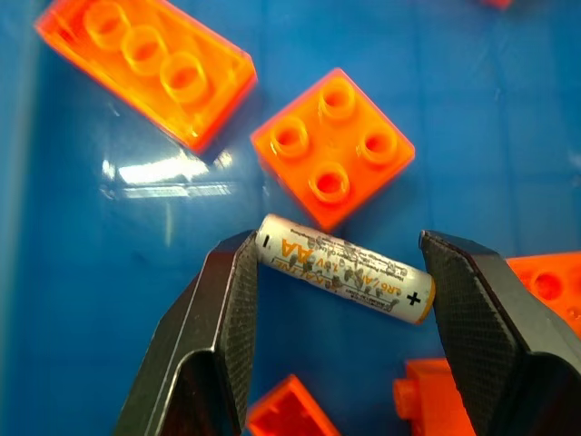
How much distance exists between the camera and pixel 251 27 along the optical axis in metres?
0.117

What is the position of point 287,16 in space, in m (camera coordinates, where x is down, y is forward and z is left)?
(-0.067, 0.118, 0.000)

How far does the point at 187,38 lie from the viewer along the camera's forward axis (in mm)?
101

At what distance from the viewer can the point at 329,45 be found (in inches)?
4.63

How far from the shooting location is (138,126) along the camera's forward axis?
0.367 ft

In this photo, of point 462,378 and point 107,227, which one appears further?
point 107,227

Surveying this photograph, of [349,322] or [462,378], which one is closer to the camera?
[462,378]

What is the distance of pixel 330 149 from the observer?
96 mm

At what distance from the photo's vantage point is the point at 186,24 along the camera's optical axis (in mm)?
101

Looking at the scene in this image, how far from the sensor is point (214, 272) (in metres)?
0.078

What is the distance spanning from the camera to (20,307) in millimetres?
102

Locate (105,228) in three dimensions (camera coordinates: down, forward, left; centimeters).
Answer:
(0.3, 10.8, 5.5)

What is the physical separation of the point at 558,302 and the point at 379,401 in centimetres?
5.6

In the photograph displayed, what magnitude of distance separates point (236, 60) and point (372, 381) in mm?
99

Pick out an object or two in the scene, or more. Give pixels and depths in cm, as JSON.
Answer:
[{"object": "battery", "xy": [342, 280], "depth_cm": 9.5}, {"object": "square four-stud brick", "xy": [331, 146], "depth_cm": 9.6}, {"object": "long brick", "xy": [146, 68], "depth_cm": 9.8}]

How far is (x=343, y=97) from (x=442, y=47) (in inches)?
1.90

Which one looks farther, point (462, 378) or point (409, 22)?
point (409, 22)

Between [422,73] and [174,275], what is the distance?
0.336 feet
